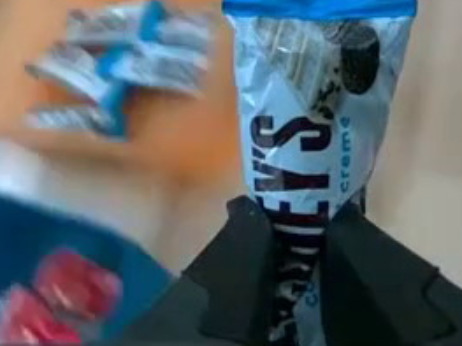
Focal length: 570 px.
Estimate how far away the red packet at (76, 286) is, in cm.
29.5
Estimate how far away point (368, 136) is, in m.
0.098
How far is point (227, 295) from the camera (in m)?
0.069
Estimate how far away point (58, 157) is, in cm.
37.1
